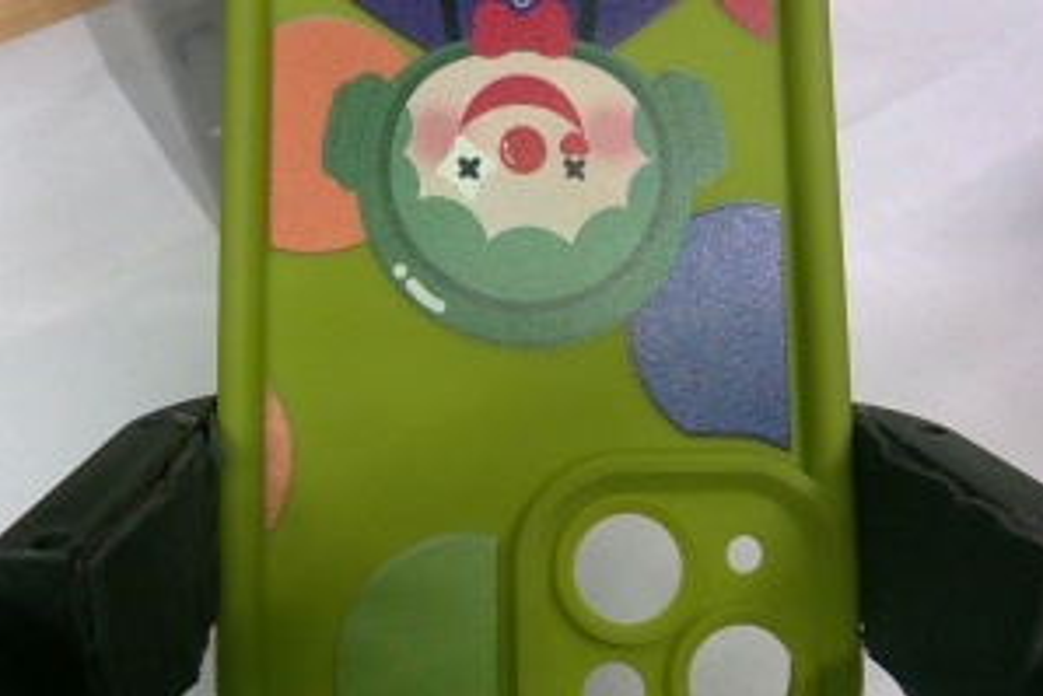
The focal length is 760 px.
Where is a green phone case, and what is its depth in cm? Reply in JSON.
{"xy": [537, 550], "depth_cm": 8.1}
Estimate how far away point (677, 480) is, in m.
0.08
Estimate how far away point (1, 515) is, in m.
0.19
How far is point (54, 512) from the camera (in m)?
0.07
